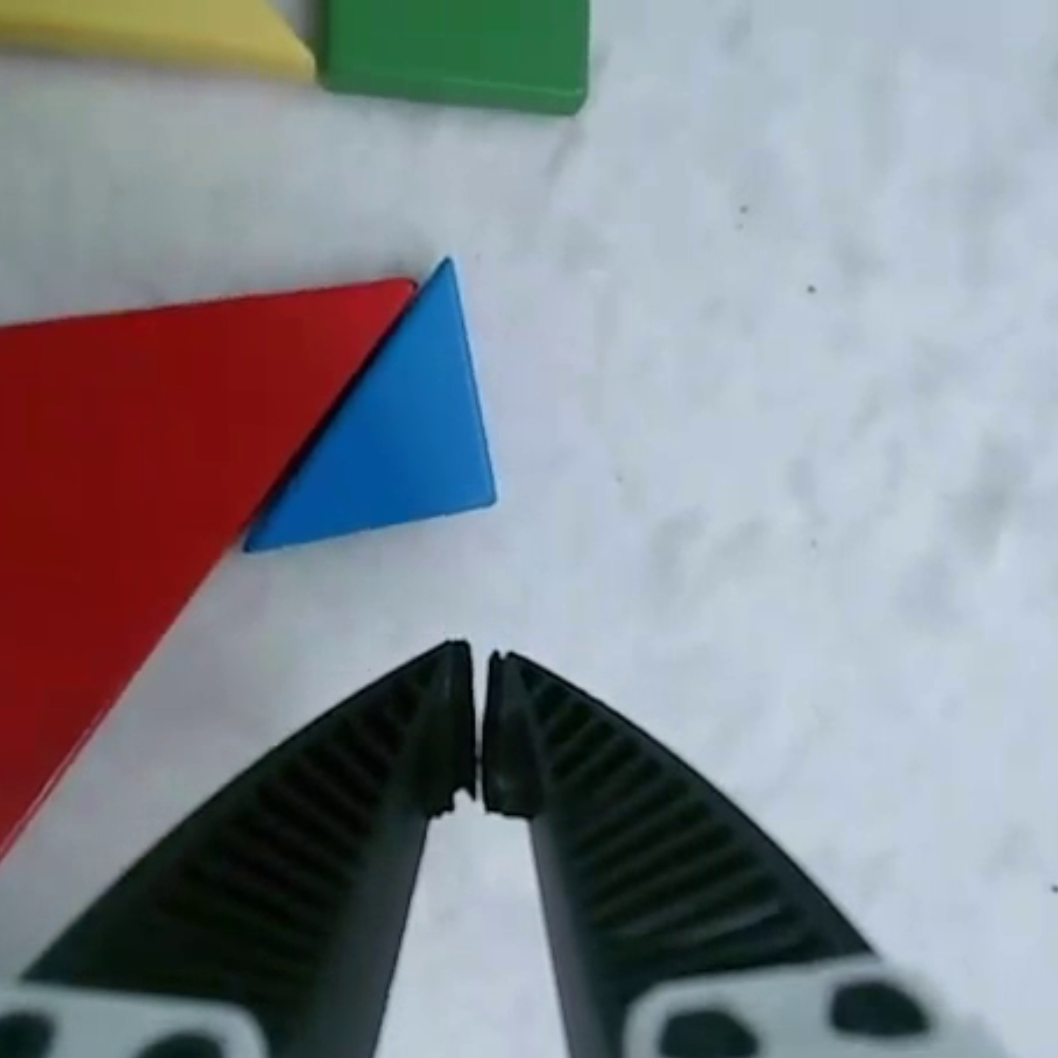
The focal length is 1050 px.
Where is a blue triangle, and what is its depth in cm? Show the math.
Position in the image: (385, 446)
Endpoints: (342, 401), (489, 504)
Span in pixels = √((489 - 342)² + (504 - 401)²) = 179 px
Physical span ≈ 3.3 cm
Depth = focal length × physical span / span in pixels = 1050 × 3.3 / 179 = 19.4 cm
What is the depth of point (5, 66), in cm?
19.3
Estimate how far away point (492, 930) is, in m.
0.213
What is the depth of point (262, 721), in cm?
20.3
